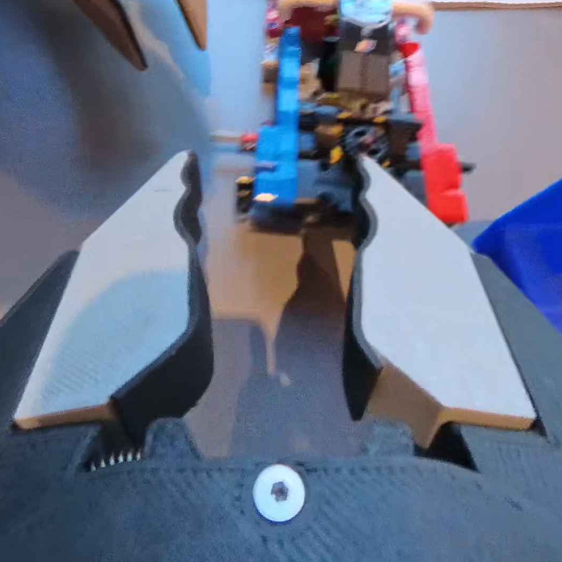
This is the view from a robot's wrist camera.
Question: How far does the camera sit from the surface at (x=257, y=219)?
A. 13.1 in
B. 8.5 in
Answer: B. 8.5 in

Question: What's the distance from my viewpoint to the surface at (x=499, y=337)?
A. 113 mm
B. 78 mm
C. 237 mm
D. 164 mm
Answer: B. 78 mm

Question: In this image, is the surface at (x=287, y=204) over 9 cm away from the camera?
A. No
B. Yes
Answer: B. Yes

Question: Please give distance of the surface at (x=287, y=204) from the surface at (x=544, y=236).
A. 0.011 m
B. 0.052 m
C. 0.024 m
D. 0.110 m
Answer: D. 0.110 m

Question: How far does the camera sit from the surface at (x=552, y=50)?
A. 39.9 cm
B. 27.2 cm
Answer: B. 27.2 cm

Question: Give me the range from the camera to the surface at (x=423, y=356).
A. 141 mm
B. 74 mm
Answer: B. 74 mm

